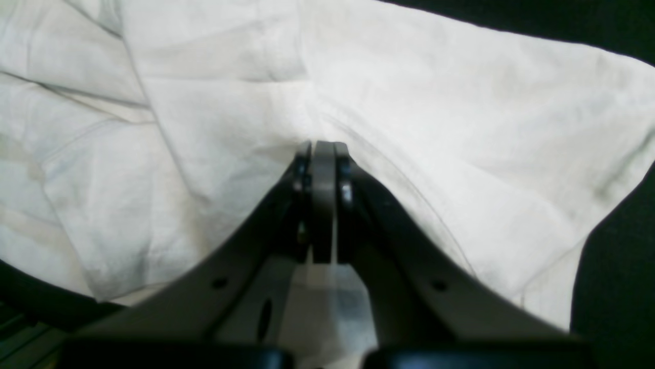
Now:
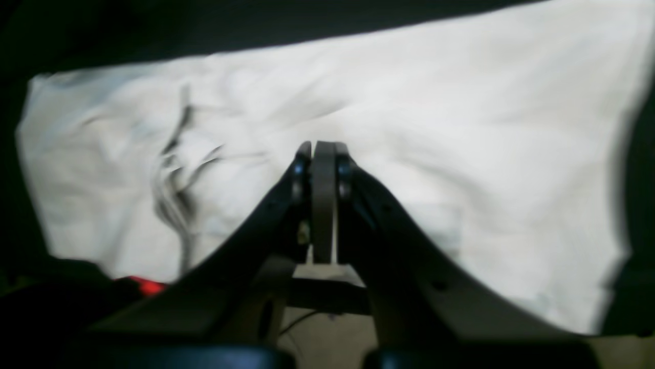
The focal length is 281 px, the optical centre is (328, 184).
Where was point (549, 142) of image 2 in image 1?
[530, 209]
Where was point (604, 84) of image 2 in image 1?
[599, 159]
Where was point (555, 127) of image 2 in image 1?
[541, 193]
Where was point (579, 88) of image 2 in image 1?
[575, 156]
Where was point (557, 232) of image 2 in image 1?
hidden
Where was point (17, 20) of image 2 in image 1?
out of view
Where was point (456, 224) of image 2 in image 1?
hidden
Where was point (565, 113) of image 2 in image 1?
[554, 179]
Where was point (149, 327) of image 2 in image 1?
on the gripper
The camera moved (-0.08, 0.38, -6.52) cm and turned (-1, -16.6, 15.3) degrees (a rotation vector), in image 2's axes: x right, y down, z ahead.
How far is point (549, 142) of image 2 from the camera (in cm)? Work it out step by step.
In image 1: (530, 209)
Lens distortion: small
With the camera's turn undone = (530, 209) rotated by (1, 16.6, -15.3) degrees = (689, 126)
Parallax in x = 689 - 549 = 140 px
Pixels from centre = 689 - 328 = 361 px
Depth = (focal length * move right - pixels from centre * move ahead) / parallax = (281 * (-0.08) - 361 * (-6.52)) / 140 = (-22.48 - (-2353.72)) / 140 = 2331.24 / 140 = 16.7 cm
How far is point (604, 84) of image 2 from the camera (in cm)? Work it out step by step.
In image 1: (599, 159)
Lens distortion: small
With the camera's turn undone = (599, 159) rotated by (1, 16.6, -15.3) degrees = (798, 24)
Parallax in x = 798 - 604 = 194 px
Pixels from centre = 798 - 328 = 470 px
Depth = (focal length * move right - pixels from centre * move ahead) / parallax = (281 * (-0.08) - 470 * (-6.52)) / 194 = (-22.48 - (-3064.4)) / 194 = 3041.92 / 194 = 15.7 cm
